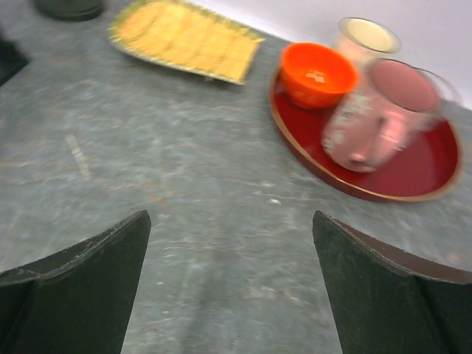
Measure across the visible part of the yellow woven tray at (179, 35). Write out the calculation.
Actual size ≈ 21.1 cm
Opposite edges: (118, 15), (252, 59)
Size in pixels = √((252 − 118)² + (59 − 15)²) = 141 px
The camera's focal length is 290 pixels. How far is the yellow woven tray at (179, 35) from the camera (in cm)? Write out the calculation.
Distance = focal length × actual size ÷ size in pixels = 290 × 21.1 ÷ 141 = 43.4 cm
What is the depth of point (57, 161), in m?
0.315
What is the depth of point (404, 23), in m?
0.494
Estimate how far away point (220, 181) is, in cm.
34.2
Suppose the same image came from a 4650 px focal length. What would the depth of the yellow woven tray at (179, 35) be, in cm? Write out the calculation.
Distance = focal length × actual size ÷ size in pixels = 4650 × 21.1 ÷ 141 = 695.9 cm
